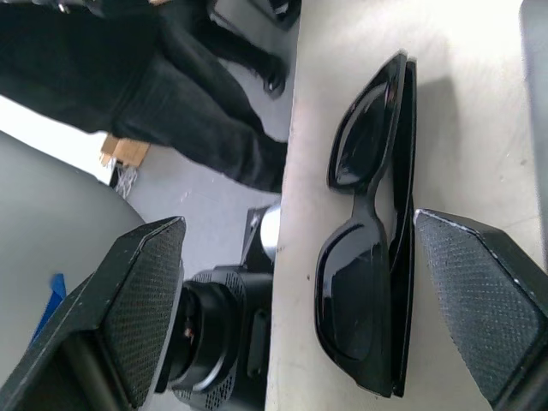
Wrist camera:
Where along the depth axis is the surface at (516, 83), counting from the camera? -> Roughly 13.1 cm
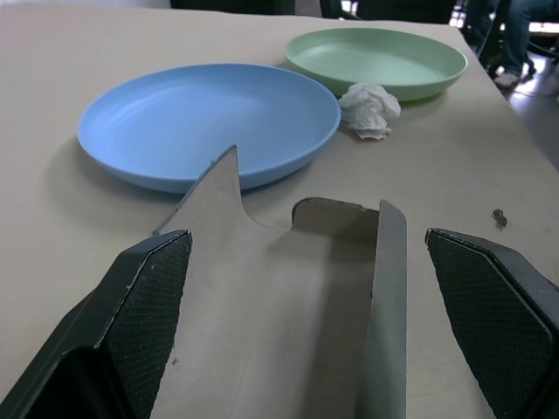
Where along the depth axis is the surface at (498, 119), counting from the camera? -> Roughly 31.4 cm
